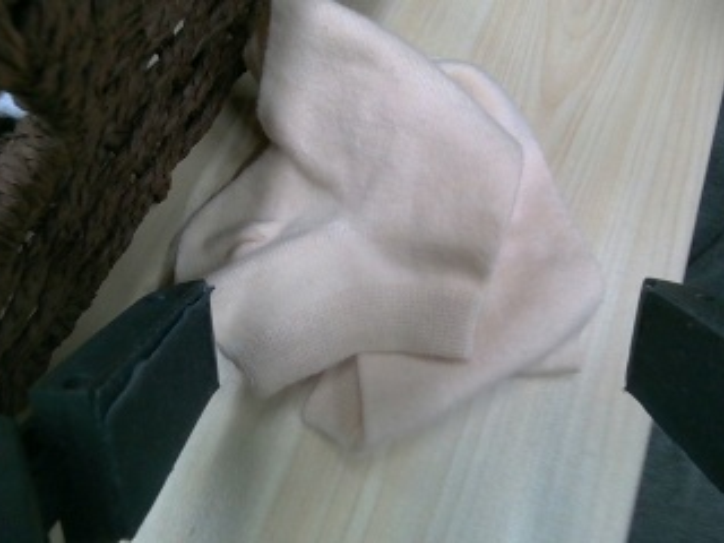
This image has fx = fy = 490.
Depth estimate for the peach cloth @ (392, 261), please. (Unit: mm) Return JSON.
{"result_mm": 137}
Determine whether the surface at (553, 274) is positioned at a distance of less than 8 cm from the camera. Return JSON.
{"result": false}
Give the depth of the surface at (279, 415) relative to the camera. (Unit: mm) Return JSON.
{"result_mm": 141}
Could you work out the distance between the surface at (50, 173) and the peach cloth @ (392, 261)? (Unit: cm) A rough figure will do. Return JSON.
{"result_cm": 8}
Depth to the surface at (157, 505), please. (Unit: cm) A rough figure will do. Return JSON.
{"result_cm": 13}
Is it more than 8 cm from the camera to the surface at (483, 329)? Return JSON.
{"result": true}
